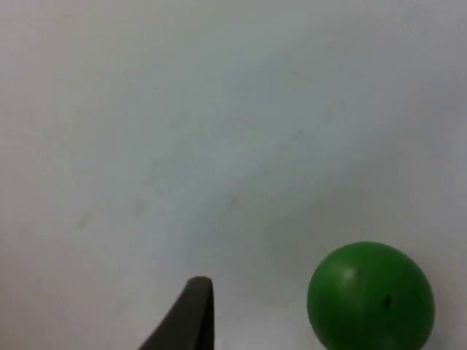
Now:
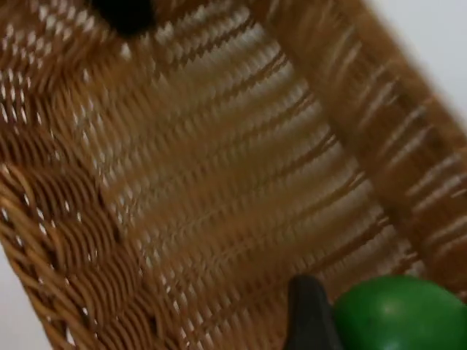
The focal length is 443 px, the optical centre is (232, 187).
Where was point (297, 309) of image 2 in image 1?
on the gripper
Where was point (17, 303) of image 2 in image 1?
out of view
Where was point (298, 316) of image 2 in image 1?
on the gripper
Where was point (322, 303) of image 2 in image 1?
on the gripper
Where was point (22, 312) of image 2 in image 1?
out of view
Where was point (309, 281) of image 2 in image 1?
on the gripper
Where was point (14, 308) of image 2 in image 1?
out of view
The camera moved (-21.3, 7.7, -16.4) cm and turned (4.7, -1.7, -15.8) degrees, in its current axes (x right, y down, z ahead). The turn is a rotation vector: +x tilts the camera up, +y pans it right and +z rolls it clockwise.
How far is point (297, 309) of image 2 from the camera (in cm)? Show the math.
Same point in image 1: it moves with the camera, so can't triangulate
Depth by eye ≈ 9.6 cm
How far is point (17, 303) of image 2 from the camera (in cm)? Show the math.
Same point in image 1: out of view, so can't triangulate
Depth by eye ≈ 30.3 cm
